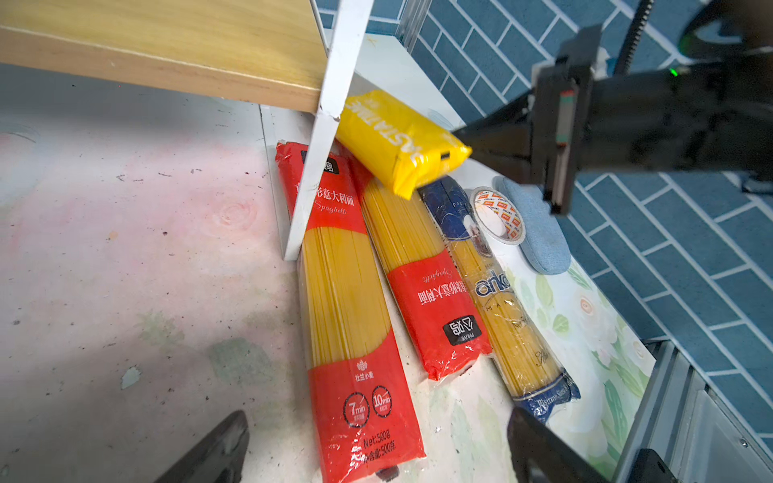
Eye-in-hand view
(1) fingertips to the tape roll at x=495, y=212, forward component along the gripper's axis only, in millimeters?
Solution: 327
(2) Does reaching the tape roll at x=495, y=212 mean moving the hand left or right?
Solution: right
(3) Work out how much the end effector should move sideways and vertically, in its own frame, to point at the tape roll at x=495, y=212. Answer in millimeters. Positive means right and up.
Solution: (176, -38)
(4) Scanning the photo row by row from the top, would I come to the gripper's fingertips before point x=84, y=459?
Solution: yes
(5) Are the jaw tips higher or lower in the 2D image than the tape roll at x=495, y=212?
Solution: lower
